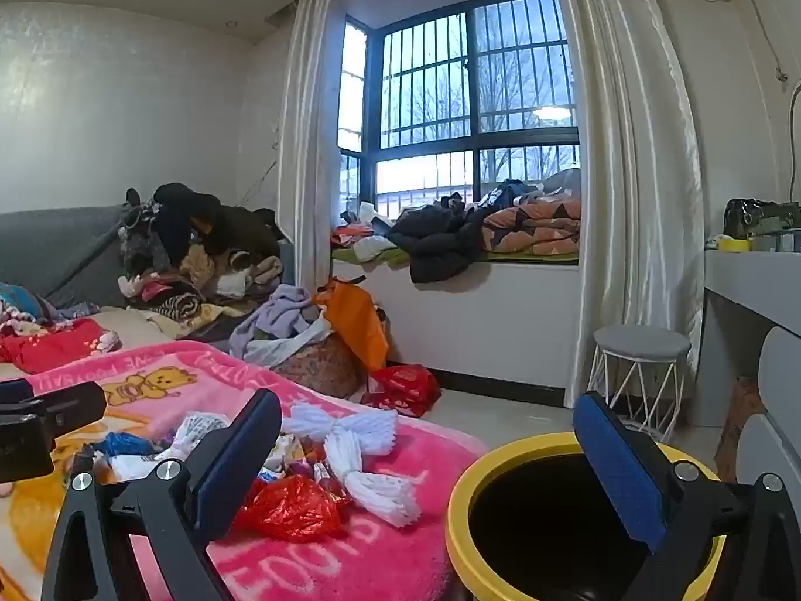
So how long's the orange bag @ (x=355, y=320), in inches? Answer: In real life, the orange bag @ (x=355, y=320) is about 18.8 inches long.
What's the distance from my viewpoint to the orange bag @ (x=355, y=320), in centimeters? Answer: In this image, the depth of the orange bag @ (x=355, y=320) is roughly 163.1 centimeters.
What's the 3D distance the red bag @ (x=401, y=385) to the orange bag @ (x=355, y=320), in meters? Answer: The distance separating the red bag @ (x=401, y=385) and the orange bag @ (x=355, y=320) is roughly 0.364 meters.
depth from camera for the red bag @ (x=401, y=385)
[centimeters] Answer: The depth of the red bag @ (x=401, y=385) is 157.1 centimeters.
